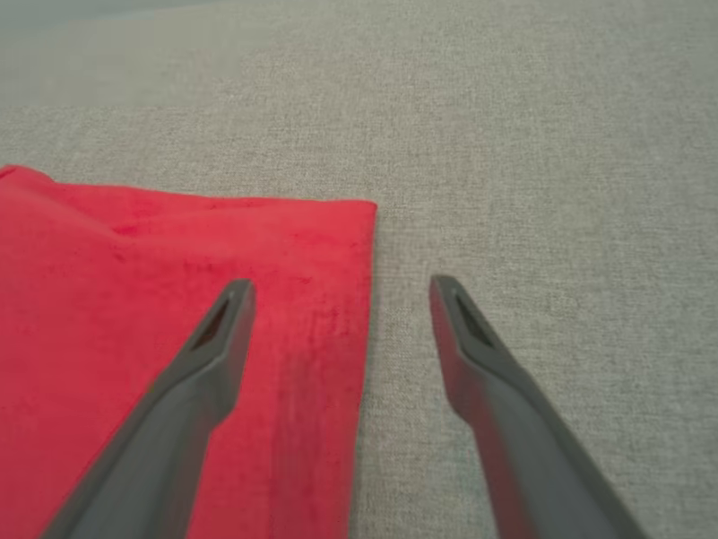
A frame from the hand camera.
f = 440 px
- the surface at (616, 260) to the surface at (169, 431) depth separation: 10 cm
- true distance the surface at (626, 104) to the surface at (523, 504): 21 cm
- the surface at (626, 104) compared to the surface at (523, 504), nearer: the surface at (523, 504)
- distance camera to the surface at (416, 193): 19 cm
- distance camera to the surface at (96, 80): 28 cm
